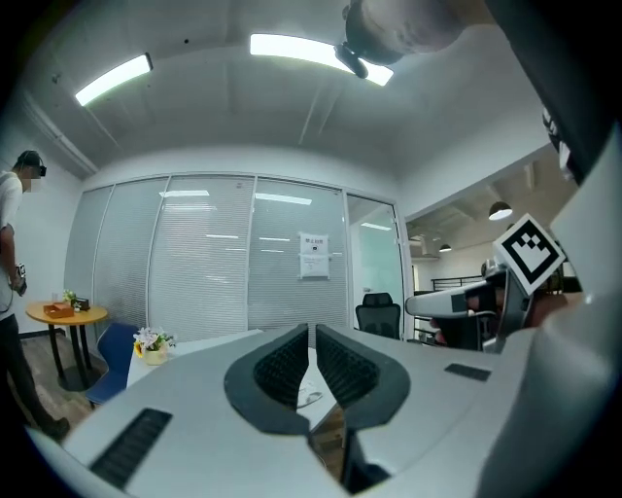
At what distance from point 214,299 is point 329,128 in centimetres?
299.0

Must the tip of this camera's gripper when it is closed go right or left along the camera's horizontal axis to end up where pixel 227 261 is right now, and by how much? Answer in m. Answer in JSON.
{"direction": "left", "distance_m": 0.831}

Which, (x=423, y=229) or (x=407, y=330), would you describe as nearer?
(x=407, y=330)

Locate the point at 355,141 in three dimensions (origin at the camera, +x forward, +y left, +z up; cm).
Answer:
(218.4, -79.2, 193.2)

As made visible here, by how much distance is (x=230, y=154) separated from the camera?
1.571 m

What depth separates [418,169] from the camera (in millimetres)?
1805

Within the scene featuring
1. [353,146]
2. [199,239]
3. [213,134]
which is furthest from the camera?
[353,146]

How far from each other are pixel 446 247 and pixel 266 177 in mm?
6264

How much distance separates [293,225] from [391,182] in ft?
6.320

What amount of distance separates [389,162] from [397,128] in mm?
688

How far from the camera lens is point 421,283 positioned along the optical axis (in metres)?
5.567

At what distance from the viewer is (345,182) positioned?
1.938 m

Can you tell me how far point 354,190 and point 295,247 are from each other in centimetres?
118.7

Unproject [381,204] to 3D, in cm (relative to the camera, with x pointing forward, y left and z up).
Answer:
(213.5, -112.5, 72.7)

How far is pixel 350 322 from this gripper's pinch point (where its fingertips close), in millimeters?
1738

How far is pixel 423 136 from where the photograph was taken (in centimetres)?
159.7

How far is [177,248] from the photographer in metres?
1.216

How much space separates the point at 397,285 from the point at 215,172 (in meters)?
2.863

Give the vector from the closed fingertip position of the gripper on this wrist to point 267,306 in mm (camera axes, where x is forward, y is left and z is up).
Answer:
(1263, 432, -508)

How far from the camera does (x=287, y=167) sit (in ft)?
5.710

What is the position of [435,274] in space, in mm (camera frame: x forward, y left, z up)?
(5254, -5521, -1072)

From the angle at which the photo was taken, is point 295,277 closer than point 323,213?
Yes

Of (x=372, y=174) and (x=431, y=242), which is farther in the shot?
(x=431, y=242)

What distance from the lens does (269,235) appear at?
1.516 meters

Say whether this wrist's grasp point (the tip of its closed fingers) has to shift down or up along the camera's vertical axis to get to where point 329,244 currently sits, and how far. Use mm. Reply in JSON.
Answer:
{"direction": "up", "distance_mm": 122}

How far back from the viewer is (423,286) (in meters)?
5.520

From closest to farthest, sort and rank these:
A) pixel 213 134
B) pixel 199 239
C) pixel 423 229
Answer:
pixel 199 239
pixel 213 134
pixel 423 229
